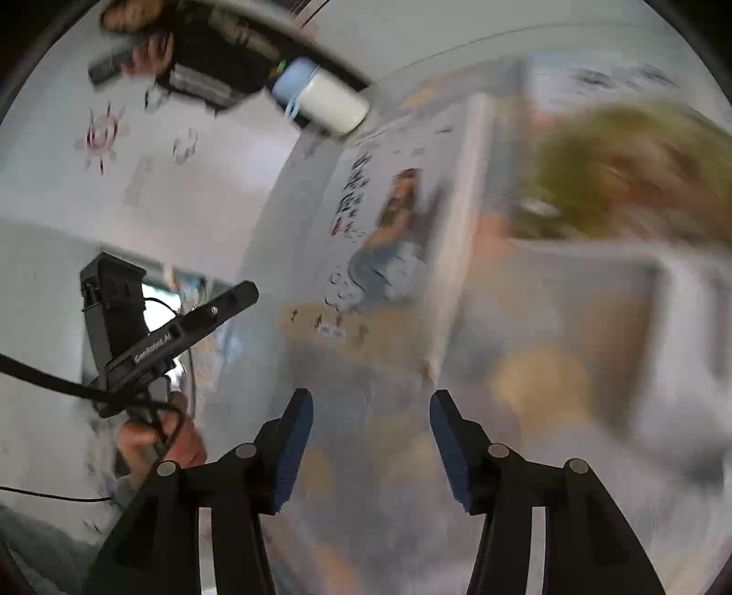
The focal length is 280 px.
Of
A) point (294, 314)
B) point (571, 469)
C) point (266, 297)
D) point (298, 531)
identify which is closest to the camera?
point (571, 469)

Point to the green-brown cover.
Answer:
[631, 178]

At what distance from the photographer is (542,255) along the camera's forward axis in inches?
5.45

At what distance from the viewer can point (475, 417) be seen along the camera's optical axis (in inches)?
5.71

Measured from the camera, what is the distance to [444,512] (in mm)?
138

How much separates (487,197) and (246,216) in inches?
54.13

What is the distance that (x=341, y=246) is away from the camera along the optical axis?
0.296 meters

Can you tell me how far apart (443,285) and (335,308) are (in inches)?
4.69

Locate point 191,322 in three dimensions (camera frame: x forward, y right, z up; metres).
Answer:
(0.176, -0.128, -0.003)

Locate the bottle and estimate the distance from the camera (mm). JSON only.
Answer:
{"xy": [329, 98], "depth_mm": 320}

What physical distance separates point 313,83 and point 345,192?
186 millimetres

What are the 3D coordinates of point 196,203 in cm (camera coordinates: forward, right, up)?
(111.6, -84.0, 56.2)

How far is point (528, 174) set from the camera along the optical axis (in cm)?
15.3

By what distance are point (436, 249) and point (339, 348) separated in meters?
0.119

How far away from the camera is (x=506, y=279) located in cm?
15.3

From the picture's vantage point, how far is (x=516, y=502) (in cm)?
5.6

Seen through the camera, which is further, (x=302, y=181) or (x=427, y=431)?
(x=302, y=181)

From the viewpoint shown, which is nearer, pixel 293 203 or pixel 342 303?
pixel 342 303

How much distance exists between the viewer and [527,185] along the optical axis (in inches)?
6.00
